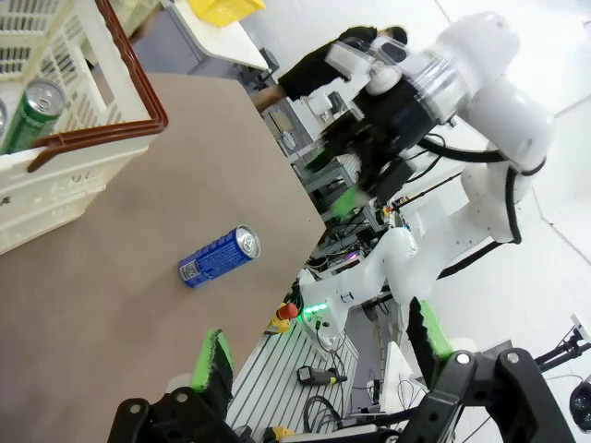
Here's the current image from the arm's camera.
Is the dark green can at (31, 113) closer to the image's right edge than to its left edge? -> no
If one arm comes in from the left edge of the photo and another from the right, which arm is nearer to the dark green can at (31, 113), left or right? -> left
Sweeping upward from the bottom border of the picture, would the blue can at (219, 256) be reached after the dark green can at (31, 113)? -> no
